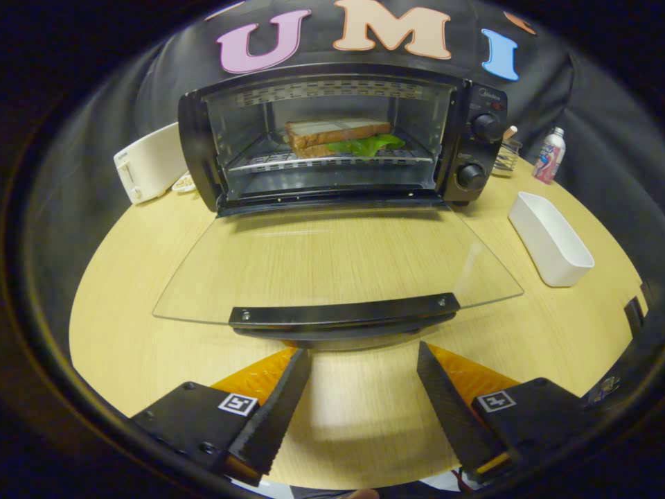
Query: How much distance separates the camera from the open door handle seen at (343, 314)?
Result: 0.122 m
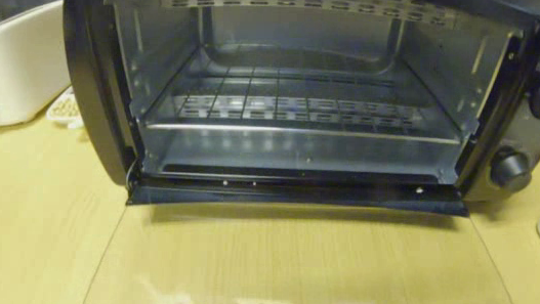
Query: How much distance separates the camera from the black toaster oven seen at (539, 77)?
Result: 0.161 m
